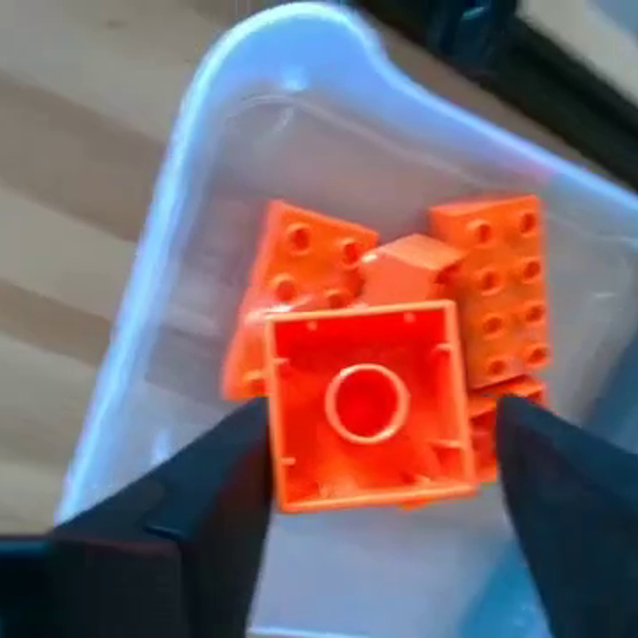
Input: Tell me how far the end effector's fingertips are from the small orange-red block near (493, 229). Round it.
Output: Around 4 inches
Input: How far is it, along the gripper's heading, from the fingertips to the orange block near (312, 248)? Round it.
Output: Around 3 inches
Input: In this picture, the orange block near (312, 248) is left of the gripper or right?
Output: Left
